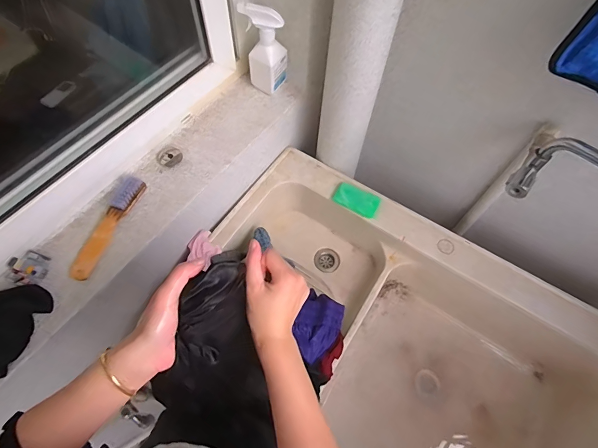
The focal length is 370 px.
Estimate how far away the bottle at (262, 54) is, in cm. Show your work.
Opposite edges: (253, 3), (271, 94)
True span across the view ≈ 19.4 cm
Span in the image = √((271 − 253)² + (94 − 3)²) = 93 px
Depth = focal length × true span ÷ span in the image = 370 × 19.4 ÷ 93 = 77.2 cm
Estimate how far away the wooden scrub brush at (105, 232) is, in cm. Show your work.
Opposite edges: (136, 176), (71, 278)
True span across the view ≈ 21.3 cm
Span in the image = √((136 − 71)² + (278 − 176)²) = 121 px
Depth = focal length × true span ÷ span in the image = 370 × 21.3 ÷ 121 = 65.1 cm
